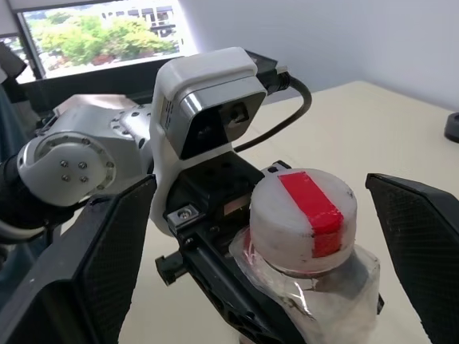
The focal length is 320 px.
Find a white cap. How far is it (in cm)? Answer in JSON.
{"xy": [303, 208], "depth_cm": 9.5}
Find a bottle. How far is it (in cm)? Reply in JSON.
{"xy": [296, 252], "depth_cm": 9.4}
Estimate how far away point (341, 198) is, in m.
0.097
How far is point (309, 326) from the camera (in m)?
0.096
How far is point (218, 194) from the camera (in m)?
0.147
